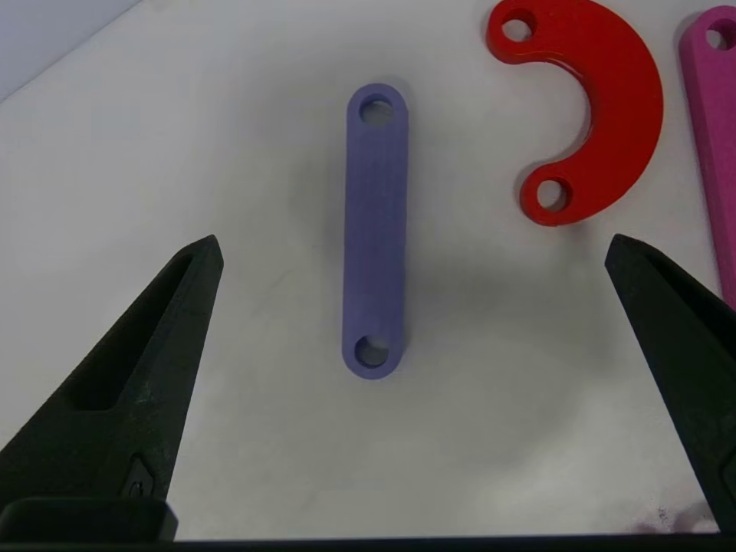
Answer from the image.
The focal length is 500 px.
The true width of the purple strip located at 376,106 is 2 cm.
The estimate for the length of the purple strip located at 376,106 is 9 cm.
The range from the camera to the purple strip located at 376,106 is 15 cm.
